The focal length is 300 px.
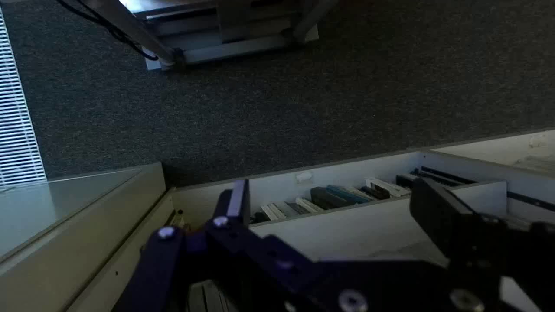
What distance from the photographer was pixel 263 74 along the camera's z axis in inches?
47.84

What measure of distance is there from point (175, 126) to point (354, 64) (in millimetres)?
789

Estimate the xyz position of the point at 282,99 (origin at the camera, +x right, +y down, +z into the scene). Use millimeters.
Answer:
(42, -233, 1241)

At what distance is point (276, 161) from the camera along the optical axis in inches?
50.12

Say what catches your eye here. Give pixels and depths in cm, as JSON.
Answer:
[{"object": "slatted strip", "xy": [14, 117], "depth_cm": 111.8}]

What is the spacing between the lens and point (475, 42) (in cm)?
132.6

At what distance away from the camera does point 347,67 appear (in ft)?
4.14

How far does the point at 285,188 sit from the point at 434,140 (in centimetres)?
74.9

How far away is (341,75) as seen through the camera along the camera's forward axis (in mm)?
1262

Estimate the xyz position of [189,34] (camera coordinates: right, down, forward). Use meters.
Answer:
(-0.304, -0.442, 1.078)

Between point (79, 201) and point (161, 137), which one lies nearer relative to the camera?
point (79, 201)

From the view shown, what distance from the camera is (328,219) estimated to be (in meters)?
0.76

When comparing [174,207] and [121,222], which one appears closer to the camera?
[121,222]

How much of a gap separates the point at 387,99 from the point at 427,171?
1.142 ft

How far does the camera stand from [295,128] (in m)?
1.26

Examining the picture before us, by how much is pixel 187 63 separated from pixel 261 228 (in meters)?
0.73

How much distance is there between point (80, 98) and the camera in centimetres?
113.8

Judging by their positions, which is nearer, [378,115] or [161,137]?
[161,137]
